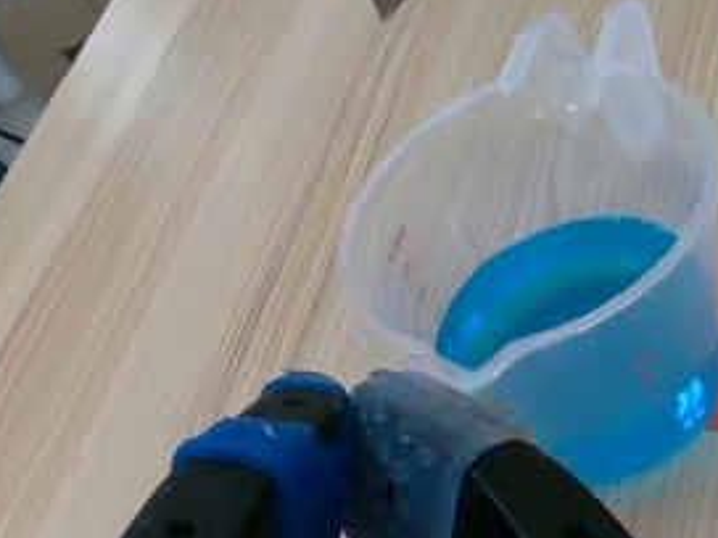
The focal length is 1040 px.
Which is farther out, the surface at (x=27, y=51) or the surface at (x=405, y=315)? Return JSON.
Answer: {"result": "surface at (x=27, y=51)"}
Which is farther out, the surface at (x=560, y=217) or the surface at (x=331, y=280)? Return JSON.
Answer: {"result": "surface at (x=331, y=280)"}
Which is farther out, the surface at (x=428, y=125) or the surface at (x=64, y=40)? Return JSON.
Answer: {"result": "surface at (x=64, y=40)"}
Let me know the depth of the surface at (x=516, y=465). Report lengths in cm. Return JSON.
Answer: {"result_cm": 10.1}
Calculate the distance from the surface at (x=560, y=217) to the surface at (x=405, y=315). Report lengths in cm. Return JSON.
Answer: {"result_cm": 5.9}
